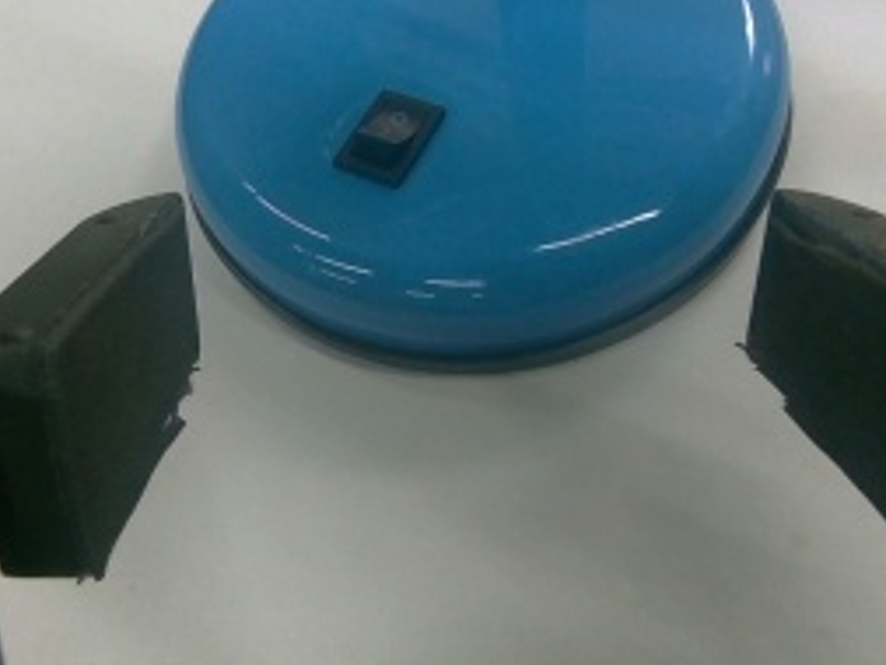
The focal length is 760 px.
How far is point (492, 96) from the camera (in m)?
0.159
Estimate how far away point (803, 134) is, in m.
0.173
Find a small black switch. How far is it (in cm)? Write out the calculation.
Pixel: (379, 148)
Edges: (362, 120), (419, 155)
Span in the image = √((419 − 362)² + (155 − 120)²) = 67 px
Physical span ≈ 1.4 cm
Distance from the camera = focal length × physical span ÷ span in the image = 760 × 1.4 ÷ 67 = 15.9 cm
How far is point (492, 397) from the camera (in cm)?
15.2
